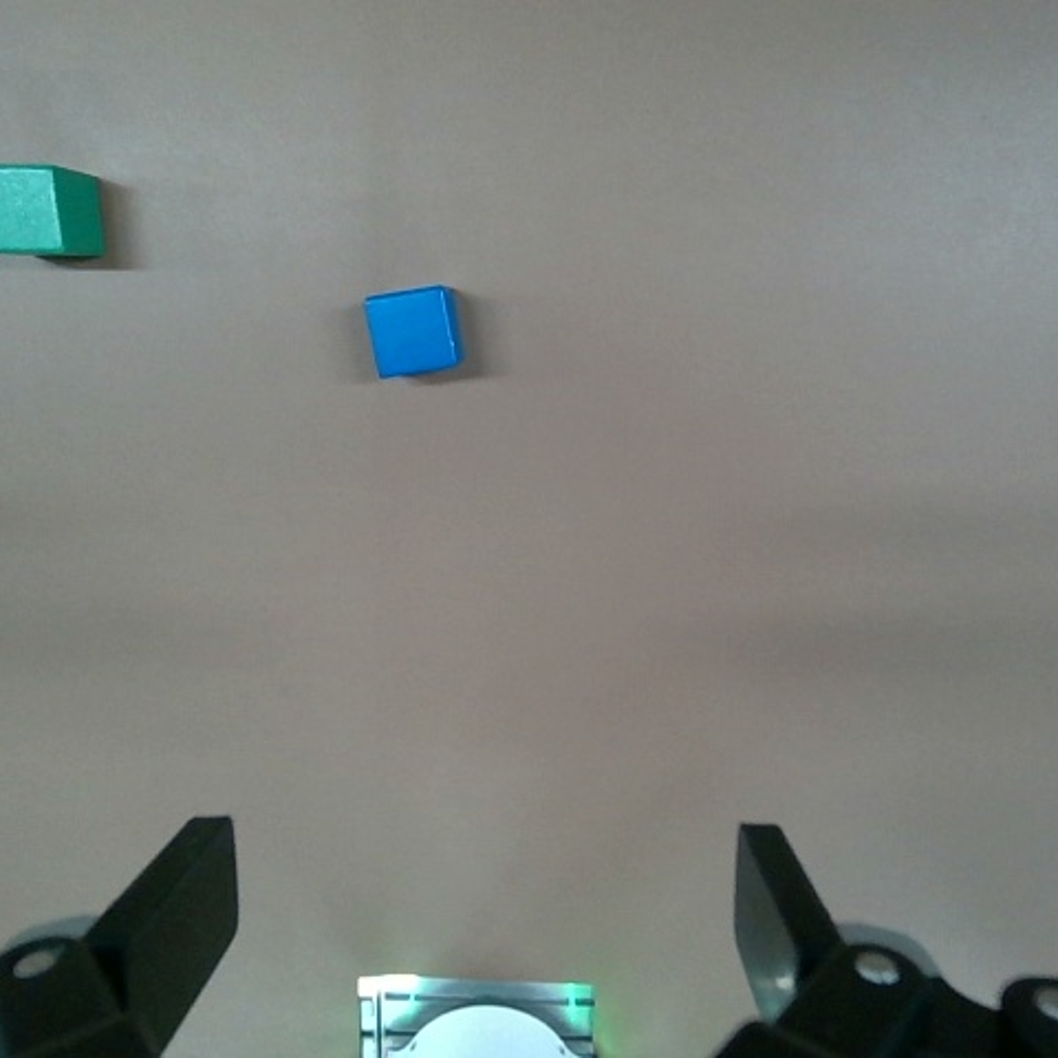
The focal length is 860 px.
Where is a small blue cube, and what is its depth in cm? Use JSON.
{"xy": [417, 340], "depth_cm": 52.3}
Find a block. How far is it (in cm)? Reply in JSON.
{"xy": [40, 210], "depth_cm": 49.9}
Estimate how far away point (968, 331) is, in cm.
56.8
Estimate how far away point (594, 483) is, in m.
0.593
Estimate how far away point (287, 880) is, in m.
0.673
